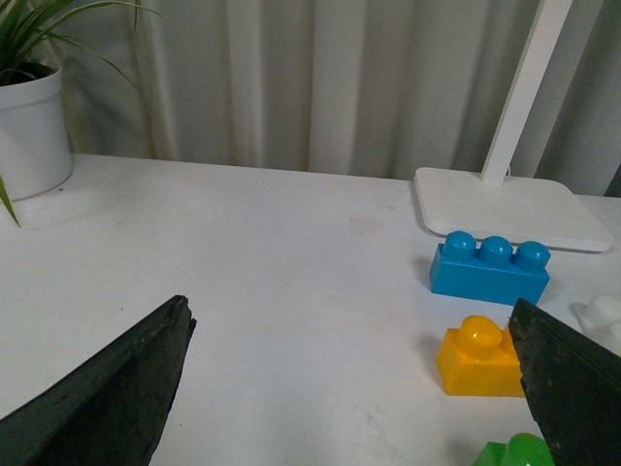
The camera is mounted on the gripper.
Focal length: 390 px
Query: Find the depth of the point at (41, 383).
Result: That's 28.3 cm.
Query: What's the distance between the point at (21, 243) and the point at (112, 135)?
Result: approx 32.3 cm
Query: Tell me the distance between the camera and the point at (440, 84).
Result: I'd say 58.1 cm.
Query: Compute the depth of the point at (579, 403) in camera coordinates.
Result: I'd estimate 7.7 cm.
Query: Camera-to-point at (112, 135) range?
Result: Around 68.3 cm.
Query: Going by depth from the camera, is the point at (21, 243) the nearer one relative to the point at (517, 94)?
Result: Yes
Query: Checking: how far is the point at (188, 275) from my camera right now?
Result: It's about 39.3 cm away.
